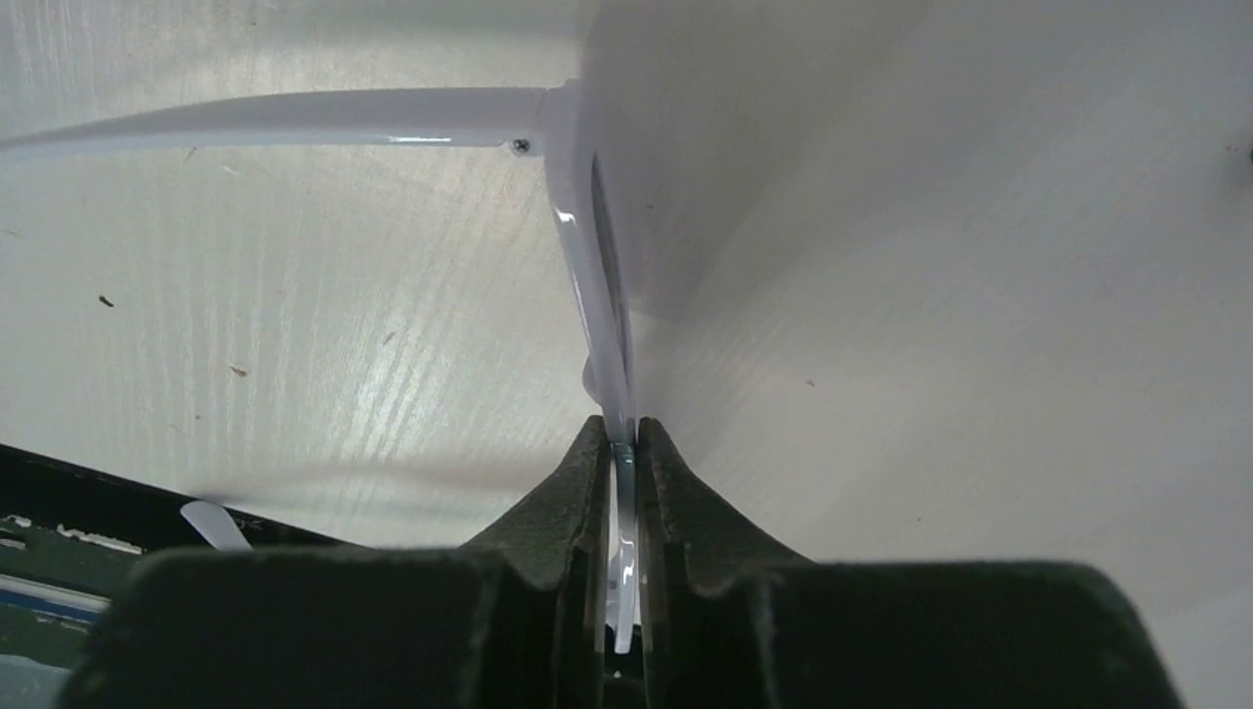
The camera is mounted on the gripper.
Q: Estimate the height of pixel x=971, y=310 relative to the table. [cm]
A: 0.0
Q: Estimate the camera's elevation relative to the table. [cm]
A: 12.5
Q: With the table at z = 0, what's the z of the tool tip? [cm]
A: 2.2
